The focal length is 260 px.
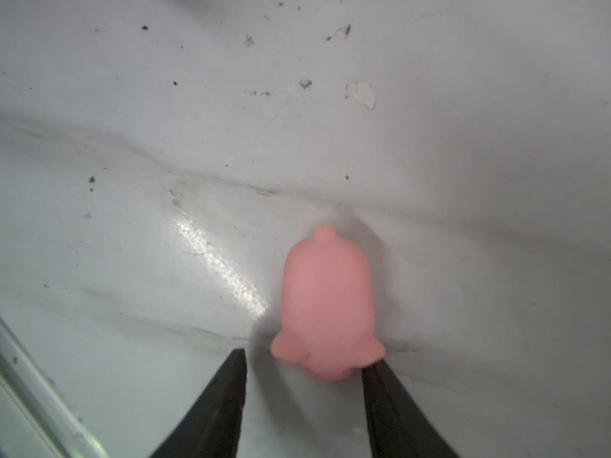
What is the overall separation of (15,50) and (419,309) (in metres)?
0.210

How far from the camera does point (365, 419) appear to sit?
0.338 ft

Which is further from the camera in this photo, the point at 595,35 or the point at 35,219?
the point at 35,219

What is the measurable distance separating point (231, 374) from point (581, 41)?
161 mm

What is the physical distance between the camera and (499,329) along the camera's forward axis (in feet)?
0.316

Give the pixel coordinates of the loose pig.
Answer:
(326, 305)

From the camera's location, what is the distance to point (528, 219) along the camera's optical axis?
94 mm

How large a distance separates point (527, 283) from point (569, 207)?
29 millimetres

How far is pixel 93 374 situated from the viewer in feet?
0.378

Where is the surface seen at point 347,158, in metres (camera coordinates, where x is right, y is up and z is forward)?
(0.016, 0.026, 0.100)

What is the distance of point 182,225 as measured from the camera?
0.354 ft

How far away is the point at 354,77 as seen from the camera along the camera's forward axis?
0.098 meters

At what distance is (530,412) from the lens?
0.316 ft

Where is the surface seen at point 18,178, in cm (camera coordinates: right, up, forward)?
(-13.3, 2.2, 11.6)

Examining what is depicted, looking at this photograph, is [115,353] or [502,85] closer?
[502,85]

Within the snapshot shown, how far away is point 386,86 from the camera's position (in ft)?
0.318

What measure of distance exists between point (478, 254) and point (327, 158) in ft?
0.216
